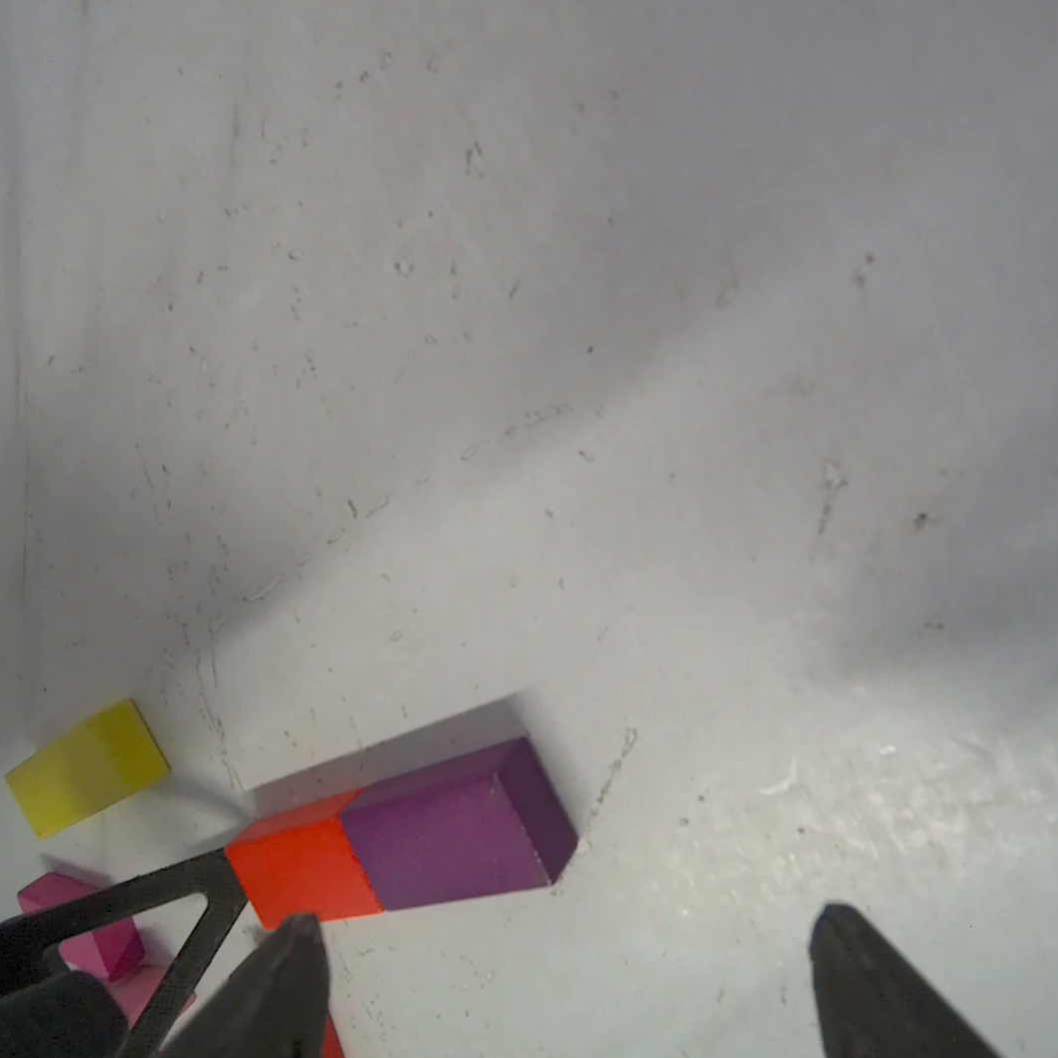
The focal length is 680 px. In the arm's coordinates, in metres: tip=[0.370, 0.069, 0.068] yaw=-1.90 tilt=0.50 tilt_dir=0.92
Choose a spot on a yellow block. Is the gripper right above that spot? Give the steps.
Yellow block: at (104, 762)
Where the gripper would land: (688, 749)
Offset right in the image ≈ -0.197 m
Offset up in the image ≈ -0.054 m
Image right, in the arm's axes = (cos(yaw), sin(yaw)) = (cos(-1.90), sin(-1.90)) = (-0.323, -0.946)
Image up, in the arm's axes = (-sin(yaw), cos(yaw)) = (0.946, -0.323)
Move = offset right × image right + offset up × image up = -0.197 × (-0.323, -0.946) + (-0.054) × (0.946, -0.323) = (0.013, 0.204) m
Goal = tip + move = (0.370, 0.069) + (0.013, 0.204) = (0.383, 0.273) m
Length of the move = √(0.013² + 0.204²) = 0.204 m
Lined up (within 0.02 m)? 0.204 ≥ 0.02, so no
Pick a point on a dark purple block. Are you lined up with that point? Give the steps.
Dark purple block: at (458, 829)
Where the gripper would land: (688, 749)
Offset right in the image ≈ -0.050 m
Offset up in the image ≈ -0.027 m
Image right, in the arm's axes = (cos(yaw), sin(yaw)) = (cos(-1.90), sin(-1.90)) = (-0.323, -0.946)
Image up, in the arm's axes = (-sin(yaw), cos(yaw)) = (0.946, -0.323)
Move = offset right × image right + offset up × image up = -0.050 × (-0.323, -0.946) + (-0.027) × (0.946, -0.323) = (-0.009, 0.056) m
Goal = tip + move = (0.370, 0.069) + (-0.009, 0.056) = (0.361, 0.125) m
Length of the move = √((-0.009)² + 0.056²) = 0.057 m
Lined up (within 0.02 m)? 0.057 ≥ 0.02, so no
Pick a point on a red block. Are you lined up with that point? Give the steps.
Red block: at (291, 858)
Where the gripper would land: (688, 749)
Offset right in the image ≈ -0.109 m
Offset up in the image ≈ -0.057 m
Image right, in the arm's axes = (cos(yaw), sin(yaw)) = (cos(-1.90), sin(-1.90)) = (-0.323, -0.946)
Image up, in the arm's axes = (-sin(yaw), cos(yaw)) = (0.946, -0.323)
Move = offset right × image right + offset up × image up = -0.109 × (-0.323, -0.946) + (-0.057) × (0.946, -0.323) = (-0.019, 0.122) m
Goal = tip + move = (0.370, 0.069) + (-0.019, 0.122) = (0.351, 0.191) m
Length of the move = √((-0.019)² + 0.122²) = 0.123 m
Lined up (within 0.02 m)? 0.123 ≥ 0.02, so no
